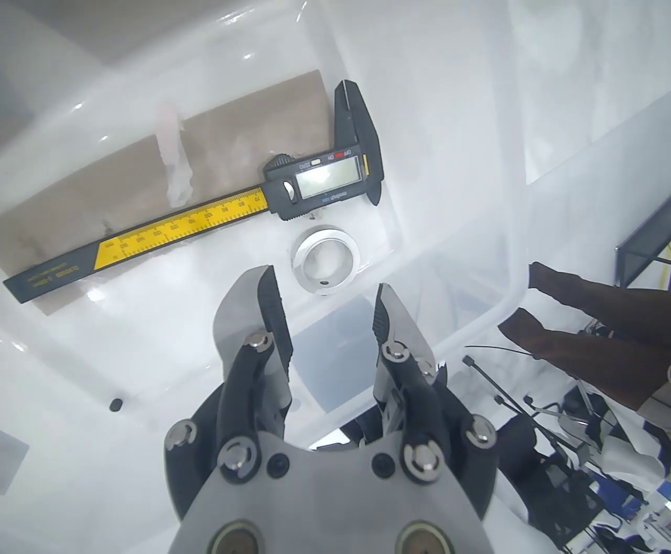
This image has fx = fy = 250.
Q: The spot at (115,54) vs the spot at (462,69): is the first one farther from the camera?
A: no
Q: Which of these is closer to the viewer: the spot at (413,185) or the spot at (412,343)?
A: the spot at (412,343)
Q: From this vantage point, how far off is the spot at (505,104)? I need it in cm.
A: roughly 18.3cm
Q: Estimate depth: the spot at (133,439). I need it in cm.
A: roughly 20.2cm
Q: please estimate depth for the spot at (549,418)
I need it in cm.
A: roughly 199.8cm
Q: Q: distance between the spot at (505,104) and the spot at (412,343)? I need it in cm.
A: roughly 21.3cm
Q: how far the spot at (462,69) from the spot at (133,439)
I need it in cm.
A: roughly 38.4cm
